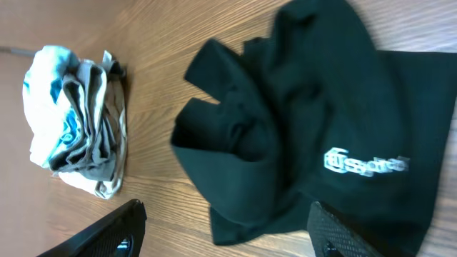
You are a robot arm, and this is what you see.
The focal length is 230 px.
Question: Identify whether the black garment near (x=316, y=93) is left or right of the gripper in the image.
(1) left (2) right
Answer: 2

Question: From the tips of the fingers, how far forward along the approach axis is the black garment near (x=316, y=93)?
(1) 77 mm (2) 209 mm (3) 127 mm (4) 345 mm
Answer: 3

